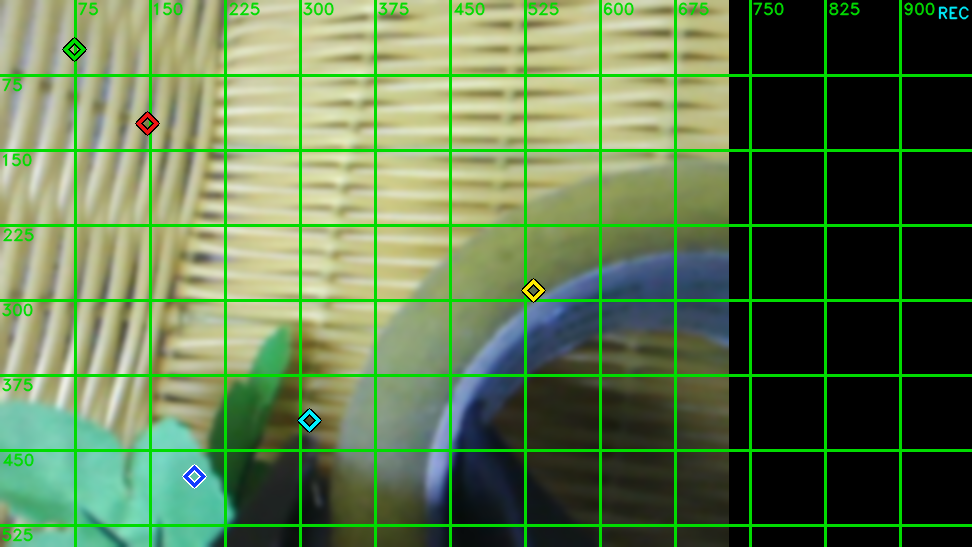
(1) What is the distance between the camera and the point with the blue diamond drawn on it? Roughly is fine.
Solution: approx. 13 cm
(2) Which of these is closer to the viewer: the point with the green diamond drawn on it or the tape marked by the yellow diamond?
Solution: the tape marked by the yellow diamond
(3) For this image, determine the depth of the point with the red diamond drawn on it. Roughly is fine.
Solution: approx. 18 cm
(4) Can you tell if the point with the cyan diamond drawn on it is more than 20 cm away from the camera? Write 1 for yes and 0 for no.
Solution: 0
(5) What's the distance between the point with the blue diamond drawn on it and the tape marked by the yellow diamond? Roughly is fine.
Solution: approx. 7 cm
